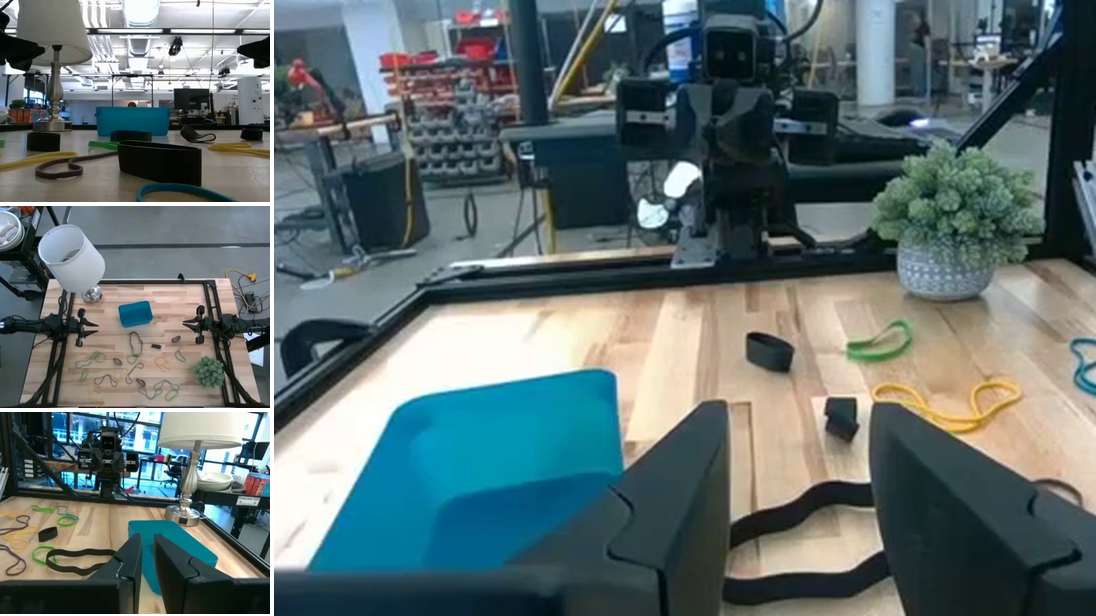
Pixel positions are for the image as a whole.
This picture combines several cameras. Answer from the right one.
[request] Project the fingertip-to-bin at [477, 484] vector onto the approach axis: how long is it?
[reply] Approx. 0.20m.
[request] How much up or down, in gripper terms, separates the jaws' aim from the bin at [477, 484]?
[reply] Down: 0.14m.
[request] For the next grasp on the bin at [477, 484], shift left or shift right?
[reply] Left.
